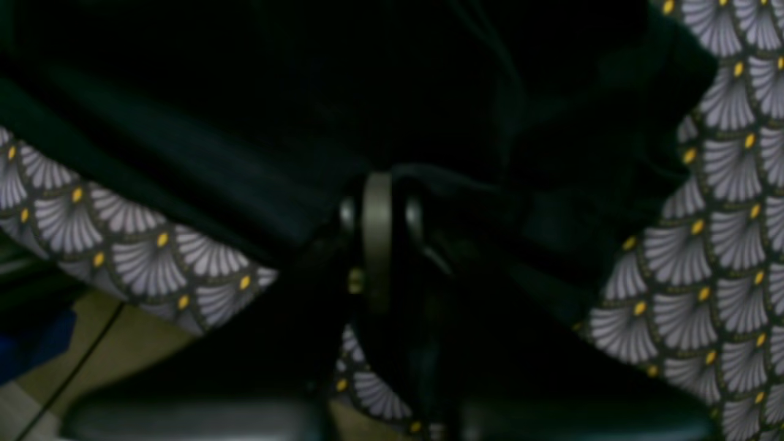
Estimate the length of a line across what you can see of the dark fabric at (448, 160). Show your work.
True size ≈ 24.1 cm
Endpoints: (57, 160), (680, 160)
Size in the image = 680 - 57 = 623 px
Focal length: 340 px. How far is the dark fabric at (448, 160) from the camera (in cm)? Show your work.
Depth = focal length * true size / size in the image = 340 * 24.1 / 623 = 13.2 cm
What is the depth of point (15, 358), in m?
0.259
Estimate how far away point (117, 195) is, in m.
0.134
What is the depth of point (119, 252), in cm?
13.7
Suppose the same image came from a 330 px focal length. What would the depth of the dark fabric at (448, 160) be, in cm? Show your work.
Depth = focal length * true size / size in the image = 330 * 24.1 / 623 = 12.8 cm
